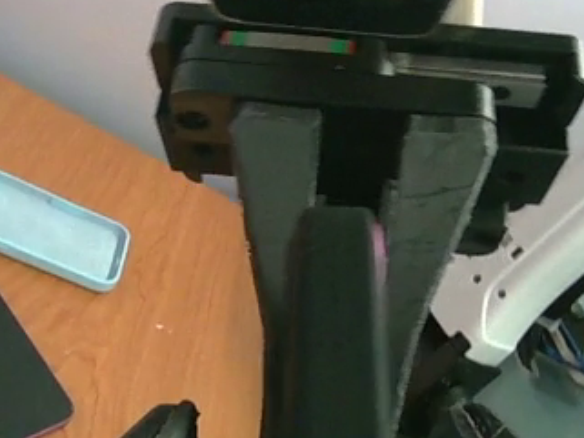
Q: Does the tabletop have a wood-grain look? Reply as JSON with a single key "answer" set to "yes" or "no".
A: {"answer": "yes"}
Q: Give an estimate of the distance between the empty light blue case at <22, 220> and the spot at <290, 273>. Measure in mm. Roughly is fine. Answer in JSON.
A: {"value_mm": 483}
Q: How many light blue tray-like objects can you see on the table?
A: There is one light blue tray-like object on the table.
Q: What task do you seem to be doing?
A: I seem to be picking up or moving a dark, slim object over a table, possibly to place it somewhere.
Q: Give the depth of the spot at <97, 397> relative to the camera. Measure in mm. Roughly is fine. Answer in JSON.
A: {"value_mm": 463}
